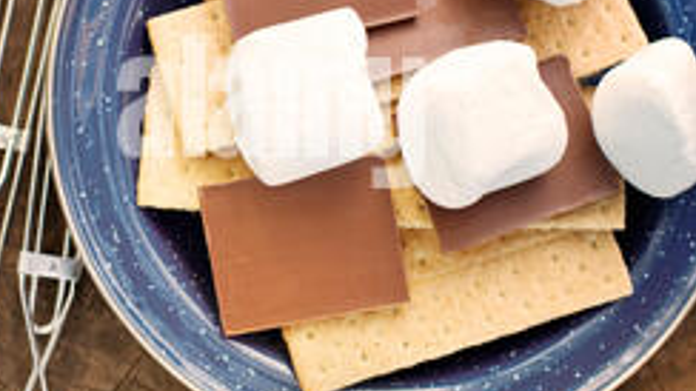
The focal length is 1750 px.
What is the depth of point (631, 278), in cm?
61.6
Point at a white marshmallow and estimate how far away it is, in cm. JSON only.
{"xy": [303, 98], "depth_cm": 57.5}
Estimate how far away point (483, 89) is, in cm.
57.6
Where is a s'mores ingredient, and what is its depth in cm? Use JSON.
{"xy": [303, 249], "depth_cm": 60.1}
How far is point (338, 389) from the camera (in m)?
0.608
